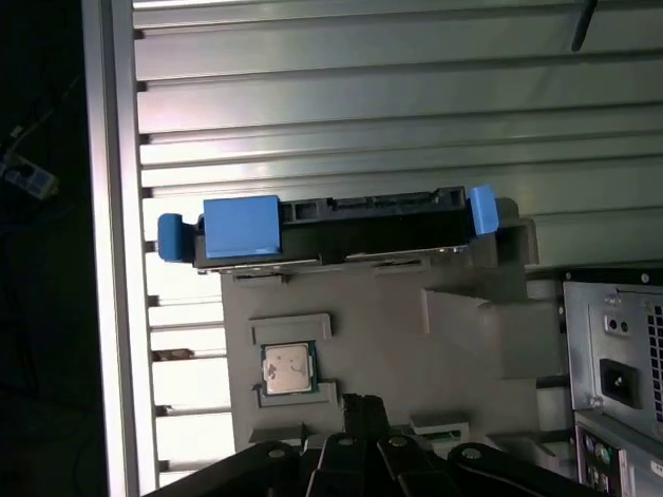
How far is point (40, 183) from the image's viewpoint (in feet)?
3.61

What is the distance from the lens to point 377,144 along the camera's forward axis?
0.31 m

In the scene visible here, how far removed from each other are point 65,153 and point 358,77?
1093 mm

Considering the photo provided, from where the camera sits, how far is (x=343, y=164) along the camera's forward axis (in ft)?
1.01

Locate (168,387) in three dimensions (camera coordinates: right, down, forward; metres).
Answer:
(-0.118, 0.101, 0.300)

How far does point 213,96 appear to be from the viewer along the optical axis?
1.017ft

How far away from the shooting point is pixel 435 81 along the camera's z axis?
0.31 meters

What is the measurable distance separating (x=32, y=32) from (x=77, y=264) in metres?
0.64

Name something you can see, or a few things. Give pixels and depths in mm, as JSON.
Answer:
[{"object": "disk", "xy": [333, 223], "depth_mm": 150}]

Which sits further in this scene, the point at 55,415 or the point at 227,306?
the point at 55,415

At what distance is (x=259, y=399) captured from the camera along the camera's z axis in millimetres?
281

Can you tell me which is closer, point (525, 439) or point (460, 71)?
point (525, 439)

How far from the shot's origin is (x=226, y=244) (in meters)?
0.14

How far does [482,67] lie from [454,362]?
0.22m

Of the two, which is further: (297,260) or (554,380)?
(554,380)

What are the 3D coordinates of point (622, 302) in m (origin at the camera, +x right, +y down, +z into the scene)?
(0.182, 0.034, 0.258)

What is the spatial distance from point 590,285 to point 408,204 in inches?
8.16

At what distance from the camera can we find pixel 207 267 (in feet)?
0.49
